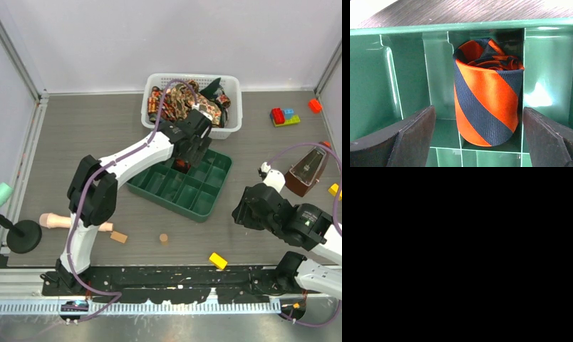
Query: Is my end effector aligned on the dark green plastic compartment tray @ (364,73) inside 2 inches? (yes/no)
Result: No
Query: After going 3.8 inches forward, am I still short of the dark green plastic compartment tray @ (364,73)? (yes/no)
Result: No
